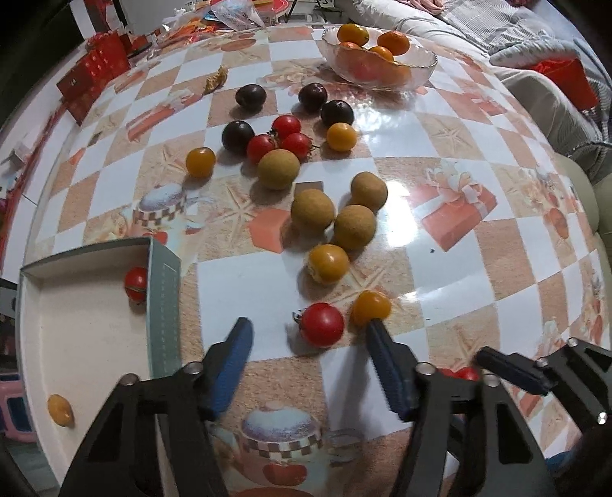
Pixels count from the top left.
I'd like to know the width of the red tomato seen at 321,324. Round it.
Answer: 2 cm
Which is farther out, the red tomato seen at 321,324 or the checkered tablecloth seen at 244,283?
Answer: The checkered tablecloth
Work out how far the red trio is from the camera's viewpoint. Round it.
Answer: 16 cm
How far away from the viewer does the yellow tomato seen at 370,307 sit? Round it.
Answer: 12 cm
